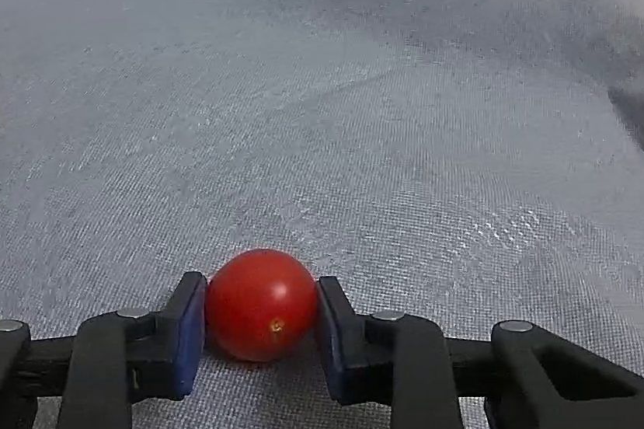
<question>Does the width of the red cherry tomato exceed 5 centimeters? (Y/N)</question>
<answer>N.</answer>
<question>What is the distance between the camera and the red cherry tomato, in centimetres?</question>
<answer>Maybe 12.7 centimeters.</answer>
